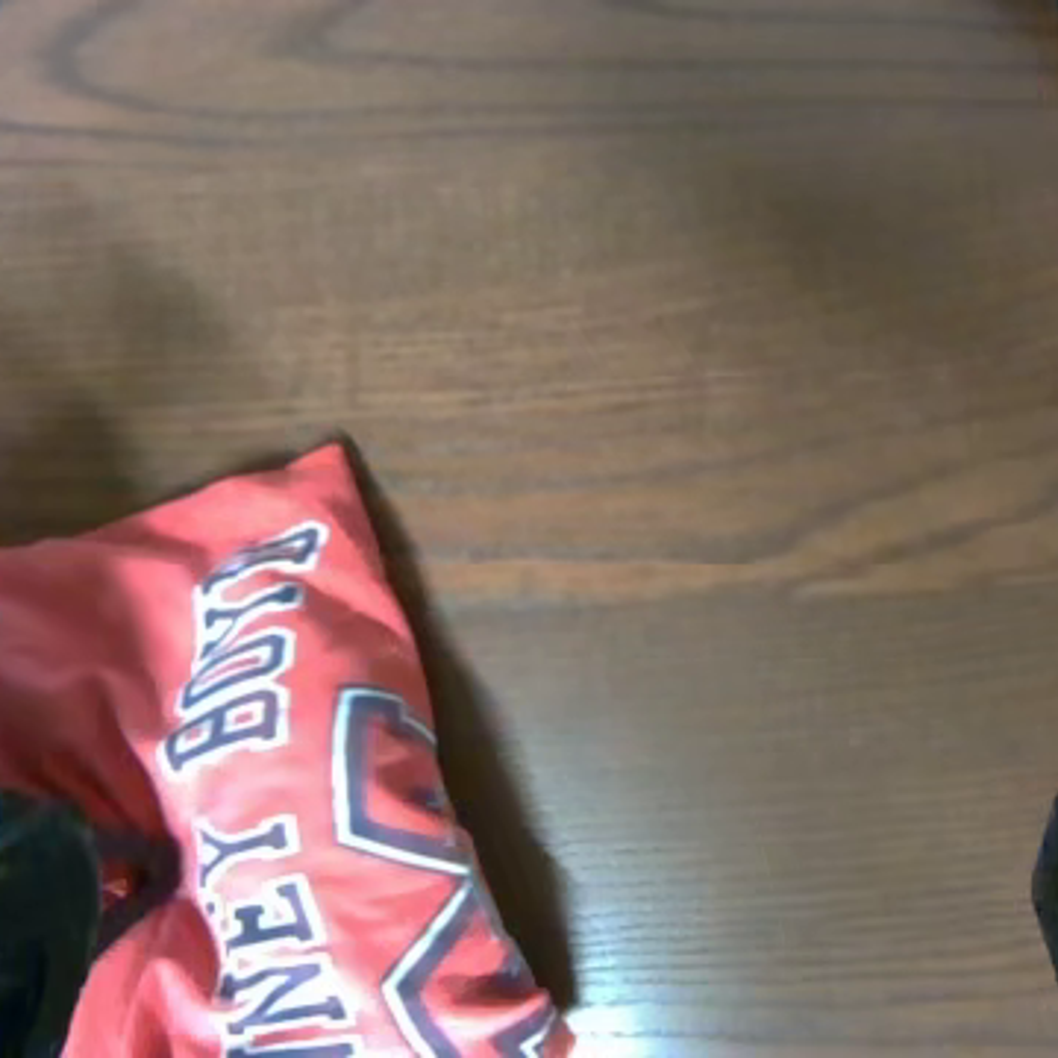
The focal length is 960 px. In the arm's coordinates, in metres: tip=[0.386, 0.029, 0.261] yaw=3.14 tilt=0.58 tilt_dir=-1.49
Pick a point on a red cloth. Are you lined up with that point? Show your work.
Red cloth: at (198, 700)
Spot straight below the gripper: (601, 727)
Gap right in the picture ≈ -0.143 m
Gap up in the picture ≈ 0.010 m
Picture right, in the arm's axes = (cos(yaw), sin(yaw)) = (cos(3.14), sin(3.14)) = (-1.000, 0.002)
Picture up, in the arm's axes = (-sin(yaw), cos(yaw)) = (-0.002, -1.000)
Move = gap right × picture right + gap up × picture up = -0.143 × (-1.000, 0.002) + 0.010 × (-0.002, -1.000) = (0.143, -0.010) m
Goal = tip + move = (0.386, 0.029) + (0.143, -0.010) = (0.529, 0.019) m
Distance to move = √(0.143² + (-0.010)²) = 0.143 m
Lined up (within 0.02 m)? 0.143 ≥ 0.02, so no
